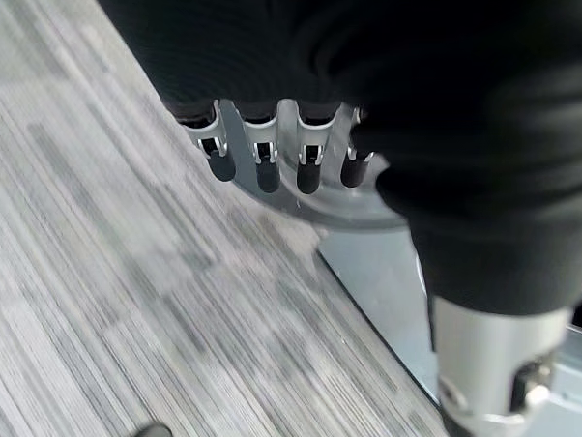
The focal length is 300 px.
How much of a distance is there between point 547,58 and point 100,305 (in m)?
0.55

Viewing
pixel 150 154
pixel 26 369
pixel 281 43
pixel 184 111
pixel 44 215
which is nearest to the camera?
pixel 281 43

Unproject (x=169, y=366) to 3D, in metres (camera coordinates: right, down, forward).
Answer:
(-0.186, 0.228, 0.458)

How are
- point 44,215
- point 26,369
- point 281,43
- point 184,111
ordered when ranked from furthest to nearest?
point 44,215 > point 26,369 > point 184,111 > point 281,43

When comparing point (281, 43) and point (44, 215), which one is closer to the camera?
point (281, 43)

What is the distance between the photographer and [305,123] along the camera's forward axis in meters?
0.15

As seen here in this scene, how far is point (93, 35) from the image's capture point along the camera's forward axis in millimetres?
688

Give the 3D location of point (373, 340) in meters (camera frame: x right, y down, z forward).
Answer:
(0.176, 0.262, 0.636)

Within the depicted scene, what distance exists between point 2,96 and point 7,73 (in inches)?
2.17

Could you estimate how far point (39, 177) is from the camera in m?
0.50

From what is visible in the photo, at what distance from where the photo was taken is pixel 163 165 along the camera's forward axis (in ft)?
2.01

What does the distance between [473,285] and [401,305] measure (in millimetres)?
546

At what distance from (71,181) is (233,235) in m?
0.29

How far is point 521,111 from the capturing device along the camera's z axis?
0.05m

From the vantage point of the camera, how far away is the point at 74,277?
0.46m

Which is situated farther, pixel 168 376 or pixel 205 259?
pixel 205 259

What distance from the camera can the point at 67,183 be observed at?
0.52 meters

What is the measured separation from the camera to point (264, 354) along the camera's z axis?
1.728 ft

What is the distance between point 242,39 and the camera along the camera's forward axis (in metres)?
0.06

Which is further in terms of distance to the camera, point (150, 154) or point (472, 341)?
point (150, 154)

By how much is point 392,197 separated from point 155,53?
0.06m

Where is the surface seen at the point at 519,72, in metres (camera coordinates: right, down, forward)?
(0.033, -0.021, 0.045)

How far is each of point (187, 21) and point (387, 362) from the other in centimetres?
69.7
